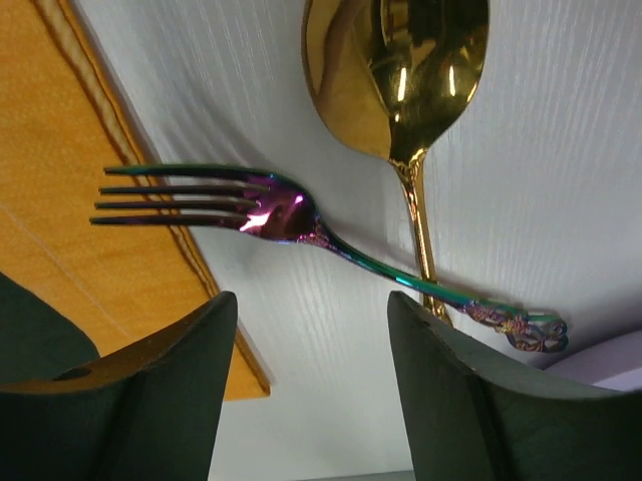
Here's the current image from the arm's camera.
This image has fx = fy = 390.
(1) Does nudging the fork at (262, 204) toward the left edge of the picture mean closing in on the gold spoon at (393, 67) sideways?
Solution: No.
(2) In a horizontally flipped, selfie-style version of this photo, is the orange placemat at (123, 283) on the right or left?
Solution: Right.
(3) To list the fork at (262, 204) after the gold spoon at (393, 67) when naming things across the image from one edge to the other, which edge, right or left, do you begin at?
Solution: Right.
